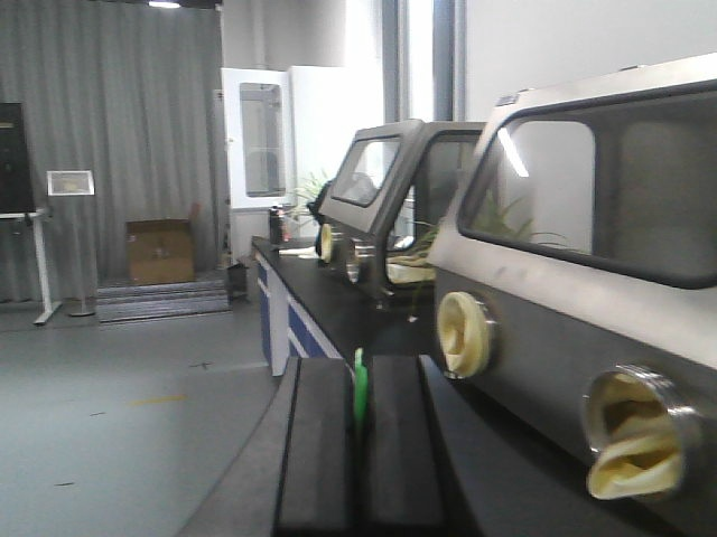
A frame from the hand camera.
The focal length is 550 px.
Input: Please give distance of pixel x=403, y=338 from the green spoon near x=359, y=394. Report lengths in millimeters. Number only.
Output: 1258
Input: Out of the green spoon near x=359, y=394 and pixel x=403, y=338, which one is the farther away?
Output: pixel x=403, y=338
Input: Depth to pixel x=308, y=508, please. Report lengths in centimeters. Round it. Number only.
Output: 8
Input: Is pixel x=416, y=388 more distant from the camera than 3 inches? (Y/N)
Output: Y
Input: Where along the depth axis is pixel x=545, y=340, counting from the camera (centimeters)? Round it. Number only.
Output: 80
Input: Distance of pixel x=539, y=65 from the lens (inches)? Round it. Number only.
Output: 85
